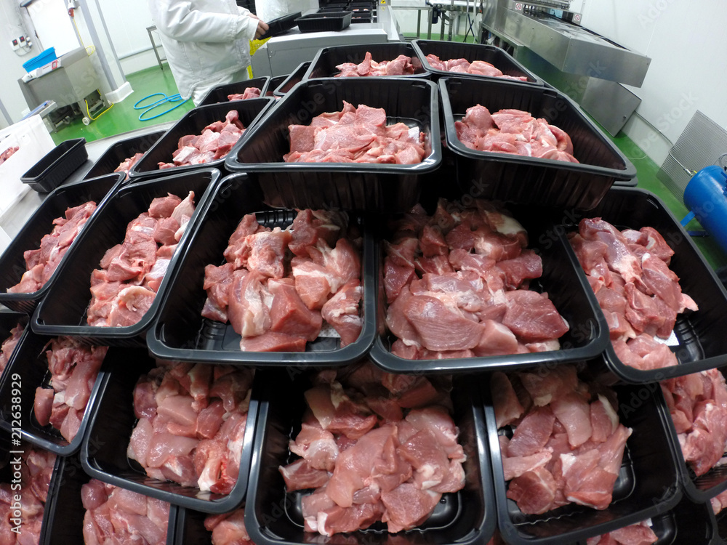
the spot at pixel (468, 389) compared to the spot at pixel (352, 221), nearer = the spot at pixel (468, 389)
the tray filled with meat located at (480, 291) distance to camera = 0.37 m
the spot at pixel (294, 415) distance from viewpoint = 0.38 m
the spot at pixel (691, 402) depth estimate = 0.36 m
